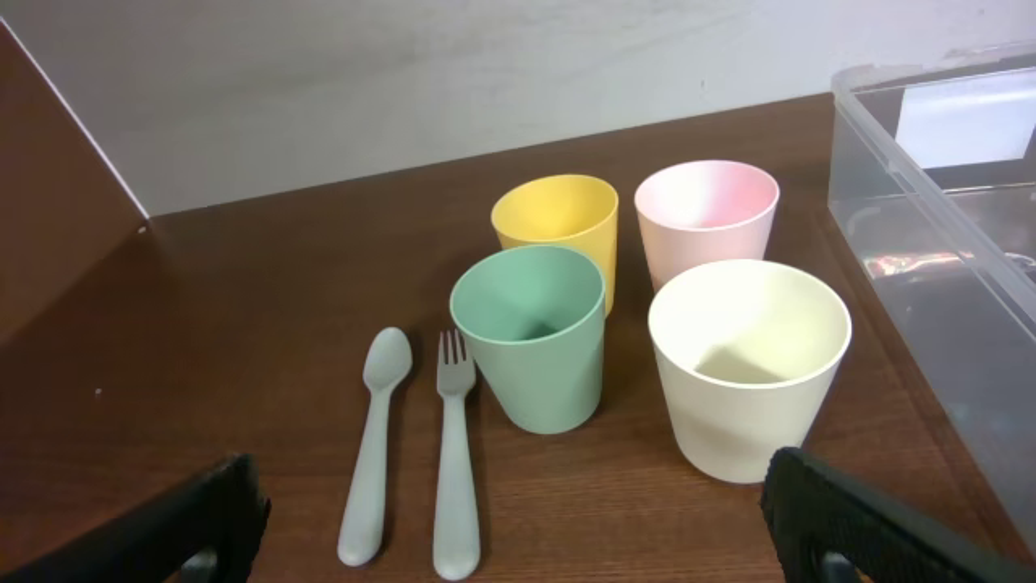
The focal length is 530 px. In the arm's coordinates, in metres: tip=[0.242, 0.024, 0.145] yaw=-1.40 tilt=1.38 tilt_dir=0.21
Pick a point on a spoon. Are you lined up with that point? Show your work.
Spoon: at (390, 358)
Going straight down, the gripper lands: below the picture
Gap right in the picture ≈ -0.118 m
Gap up in the picture ≈ 0.201 m
Picture right, in the arm's axes = (cos(yaw), sin(yaw)) = (cos(-1.40), sin(-1.40)) = (0.170, -0.985)
Picture up, in the arm's axes = (-sin(yaw), cos(yaw)) = (0.985, 0.170)
Move = gap right × picture right + gap up × picture up = -0.118 × (0.170, -0.985) + 0.201 × (0.985, 0.170) = (0.178, 0.150) m
Goal = tip + move = (0.242, 0.024) + (0.178, 0.150) = (0.420, 0.174) m
Distance to move = √(0.178² + 0.150²) = 0.233 m
Lined up (within 0.02 m)? 0.233 ≥ 0.02, so no
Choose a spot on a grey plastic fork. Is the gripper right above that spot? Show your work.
Grey plastic fork: at (455, 544)
Going straight down, the gripper lands: below the picture
Gap right in the picture ≈ -0.059 m
Gap up in the picture ≈ 0.068 m
Picture right, in the arm's axes = (cos(yaw), sin(yaw)) = (cos(-1.40), sin(-1.40)) = (0.170, -0.985)
Picture up, in the arm's axes = (-sin(yaw), cos(yaw)) = (0.985, 0.170)
Move = gap right × picture right + gap up × picture up = -0.059 × (0.170, -0.985) + 0.068 × (0.985, 0.170) = (0.057, 0.070) m
Goal = tip + move = (0.242, 0.024) + (0.057, 0.070) = (0.299, 0.094) m
Distance to move = √(0.057² + 0.070²) = 0.090 m
Lined up (within 0.02 m)? 0.090 ≥ 0.02, so no
